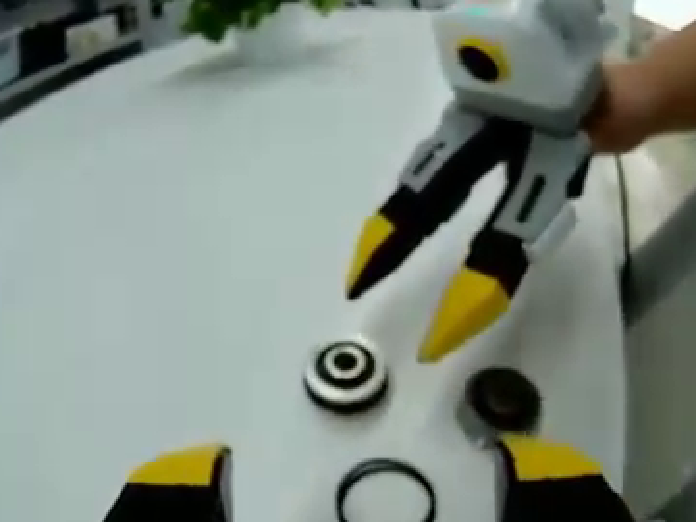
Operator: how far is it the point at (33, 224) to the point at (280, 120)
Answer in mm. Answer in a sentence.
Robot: The vector from the point at (33, 224) to the point at (280, 120) has a length of 324 millimetres.
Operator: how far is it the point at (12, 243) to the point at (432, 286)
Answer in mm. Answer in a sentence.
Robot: The vector from the point at (12, 243) to the point at (432, 286) has a length of 406 millimetres.
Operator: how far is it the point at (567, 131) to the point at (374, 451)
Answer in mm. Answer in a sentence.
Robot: The vector from the point at (567, 131) to the point at (374, 451) has a length of 180 millimetres.
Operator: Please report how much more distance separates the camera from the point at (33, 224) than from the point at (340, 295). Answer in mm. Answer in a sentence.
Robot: Subtracting the depth of the point at (340, 295) from that of the point at (33, 224) gives 78 millimetres.
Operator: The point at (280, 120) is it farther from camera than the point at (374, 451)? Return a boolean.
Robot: true
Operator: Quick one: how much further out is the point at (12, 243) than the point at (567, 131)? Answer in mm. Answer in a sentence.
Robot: Taking the point at (567, 131) as the reference, the point at (12, 243) is farther away by 149 millimetres.
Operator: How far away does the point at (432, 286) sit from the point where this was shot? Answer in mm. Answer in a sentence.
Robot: Relative to the camera, the point at (432, 286) sits at a depth of 268 millimetres.
